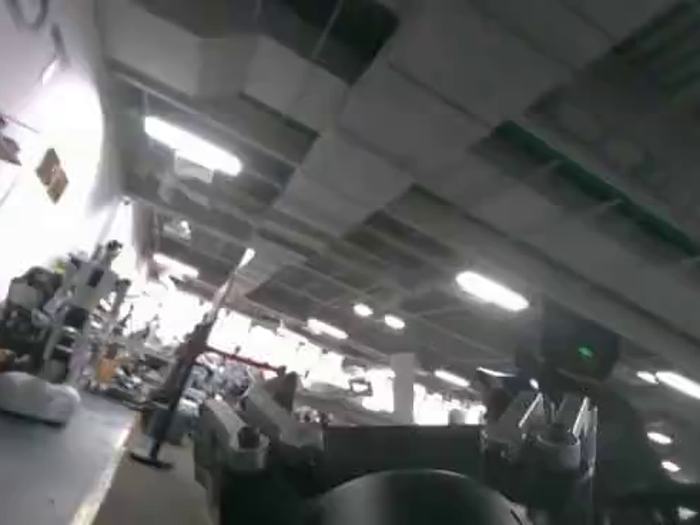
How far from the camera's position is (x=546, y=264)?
661.1cm

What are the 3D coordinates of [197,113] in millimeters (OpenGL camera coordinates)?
(-1827, 1784, -5760)

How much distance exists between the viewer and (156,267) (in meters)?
10.214

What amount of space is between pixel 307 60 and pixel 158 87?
6.446 ft

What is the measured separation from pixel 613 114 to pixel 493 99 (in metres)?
1.191

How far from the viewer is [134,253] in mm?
9946

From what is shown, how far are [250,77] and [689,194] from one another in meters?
4.660

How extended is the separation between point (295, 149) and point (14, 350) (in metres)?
3.851

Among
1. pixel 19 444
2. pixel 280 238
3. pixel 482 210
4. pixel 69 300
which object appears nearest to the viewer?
pixel 19 444

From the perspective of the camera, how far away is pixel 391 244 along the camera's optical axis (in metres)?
7.371

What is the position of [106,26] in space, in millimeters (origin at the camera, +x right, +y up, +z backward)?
(-2445, 2364, -4839)

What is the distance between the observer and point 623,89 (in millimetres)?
3633

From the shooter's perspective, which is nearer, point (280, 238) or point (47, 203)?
point (47, 203)

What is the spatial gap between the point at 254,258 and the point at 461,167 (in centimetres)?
601.8

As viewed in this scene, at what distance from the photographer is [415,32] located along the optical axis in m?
3.239

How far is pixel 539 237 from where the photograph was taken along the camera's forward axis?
5821 mm

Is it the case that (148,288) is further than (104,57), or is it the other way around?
(148,288)

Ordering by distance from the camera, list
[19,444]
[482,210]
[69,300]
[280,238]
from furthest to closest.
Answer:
1. [280,238]
2. [482,210]
3. [69,300]
4. [19,444]

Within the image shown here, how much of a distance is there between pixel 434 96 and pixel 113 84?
14.687 feet

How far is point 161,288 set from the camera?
32.657 ft

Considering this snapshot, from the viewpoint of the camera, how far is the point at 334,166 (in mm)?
5453

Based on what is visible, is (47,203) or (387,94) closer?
(387,94)

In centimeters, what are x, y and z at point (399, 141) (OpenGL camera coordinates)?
(47.7, 113.9, -449.1)
